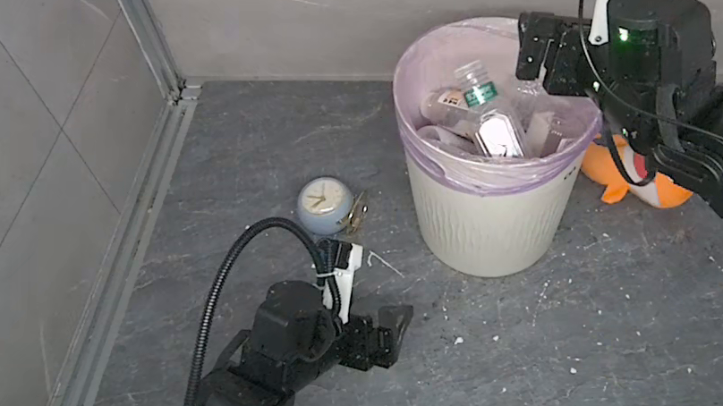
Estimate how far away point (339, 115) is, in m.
1.18
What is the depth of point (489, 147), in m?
0.77
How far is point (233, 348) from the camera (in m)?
0.65
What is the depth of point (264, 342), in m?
0.63
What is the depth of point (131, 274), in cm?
99.9
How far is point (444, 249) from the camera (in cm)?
98.9
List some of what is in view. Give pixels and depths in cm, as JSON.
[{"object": "cream ribbed trash bin", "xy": [520, 228], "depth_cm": 85.2}]
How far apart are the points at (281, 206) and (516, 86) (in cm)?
43.3
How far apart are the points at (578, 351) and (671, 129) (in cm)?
52.9
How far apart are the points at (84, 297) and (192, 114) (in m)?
0.36
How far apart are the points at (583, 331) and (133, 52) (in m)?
0.89
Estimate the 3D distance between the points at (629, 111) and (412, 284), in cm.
56.2
